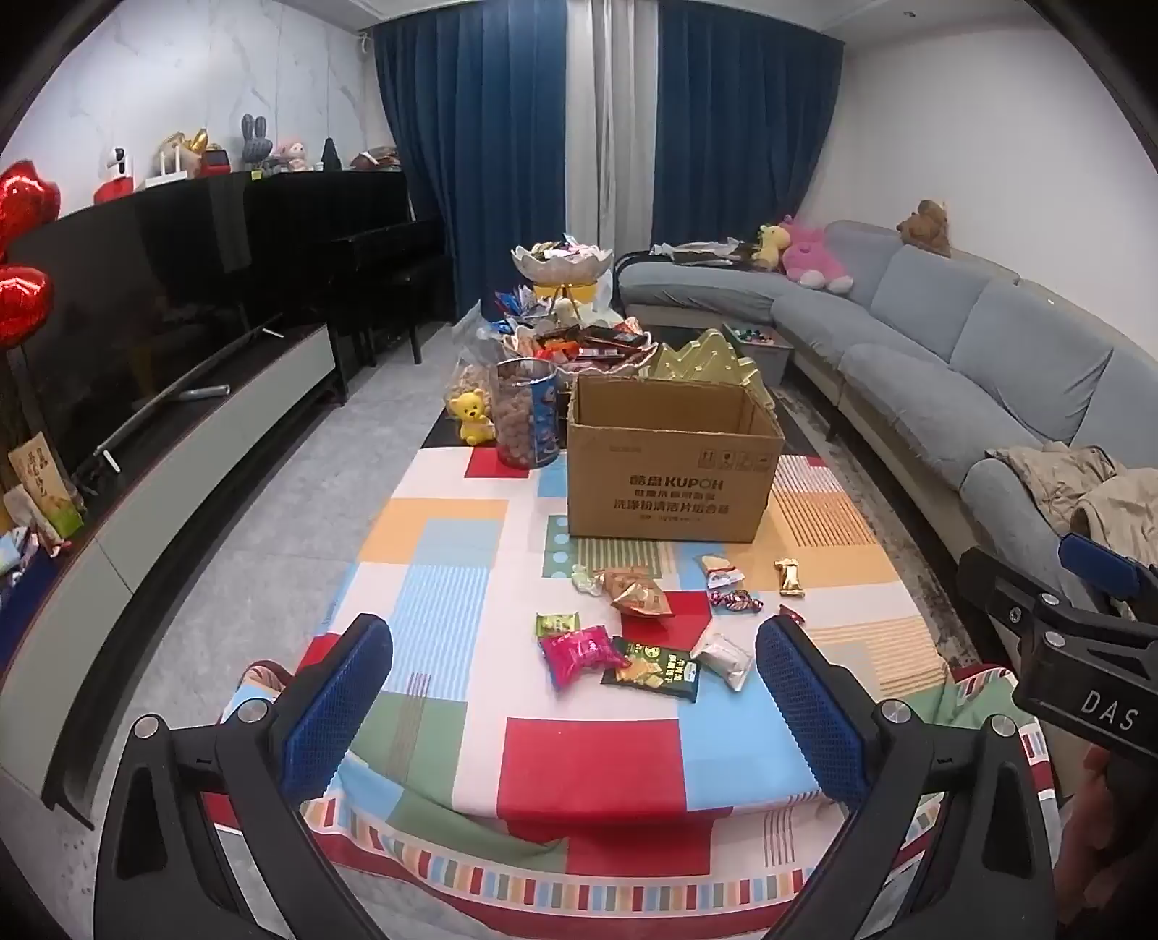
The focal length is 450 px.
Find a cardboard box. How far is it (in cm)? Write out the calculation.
Position in the image: (661, 458)
Edge pixels: (567, 454), (776, 466)
Size in pixels = sqrt((776 - 567)**2 + (466 - 454)**2) = 209 px
Real size ~ 22.7 cm
Distance = focal length * real size / size in pixels = 450 * 22.7 / 209 = 48.9 cm
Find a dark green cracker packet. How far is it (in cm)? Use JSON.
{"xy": [661, 670], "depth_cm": 37.9}
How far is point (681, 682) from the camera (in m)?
0.368
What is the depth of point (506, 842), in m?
0.282
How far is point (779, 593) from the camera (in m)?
0.459
